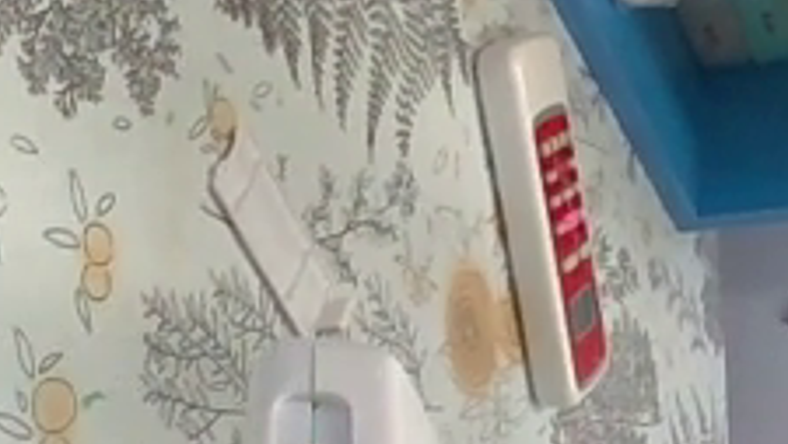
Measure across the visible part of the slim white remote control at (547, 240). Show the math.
Actual span: about 13.2 cm
Edges: (514, 38), (575, 404)
Apparent span = sqrt((575 - 514)^2 + (404 - 38)^2) = 371 px
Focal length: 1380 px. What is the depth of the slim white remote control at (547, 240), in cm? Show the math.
Distance from the camera = focal length * actual span / apparent span = 1380 * 13.2 / 371 = 49.1 cm
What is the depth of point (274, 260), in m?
0.345
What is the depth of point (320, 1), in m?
0.378
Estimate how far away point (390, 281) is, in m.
0.405
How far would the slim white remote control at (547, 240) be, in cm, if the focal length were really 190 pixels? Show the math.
Distance from the camera = focal length * actual span / apparent span = 190 * 13.2 / 371 = 6.8 cm
